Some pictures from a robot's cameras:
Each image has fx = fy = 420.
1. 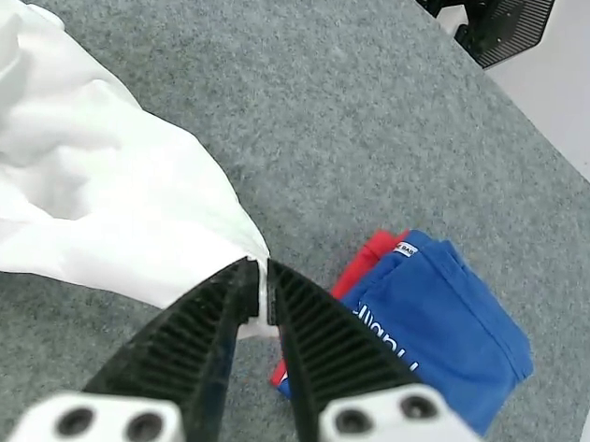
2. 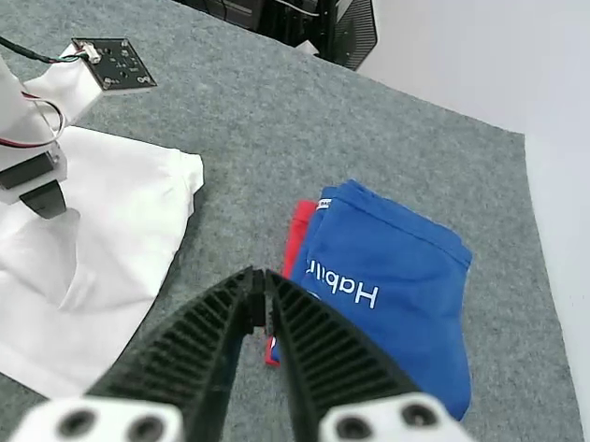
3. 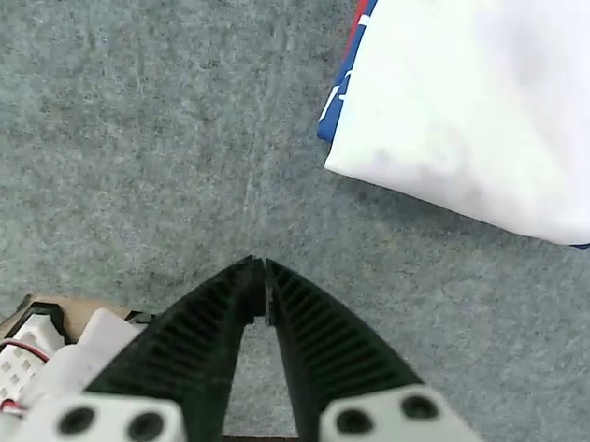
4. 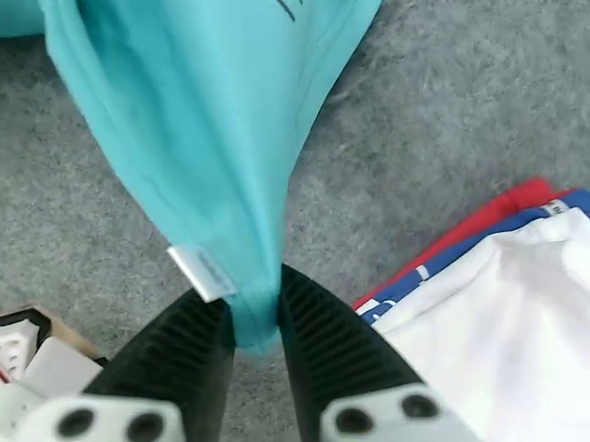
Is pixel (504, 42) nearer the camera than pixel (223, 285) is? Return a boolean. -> false
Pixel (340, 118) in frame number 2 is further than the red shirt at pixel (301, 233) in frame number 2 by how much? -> Just about 12.0 cm.
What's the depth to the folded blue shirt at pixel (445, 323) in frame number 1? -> Estimated at 35.6 cm.
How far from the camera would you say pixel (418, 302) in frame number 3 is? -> 29.5 cm or so.
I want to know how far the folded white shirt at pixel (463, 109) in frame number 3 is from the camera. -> The depth is 20.3 cm.
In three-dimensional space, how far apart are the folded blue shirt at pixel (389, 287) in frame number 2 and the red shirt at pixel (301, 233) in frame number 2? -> approx 9.7 cm
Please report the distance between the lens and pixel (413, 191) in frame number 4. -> Approximately 27.6 cm.
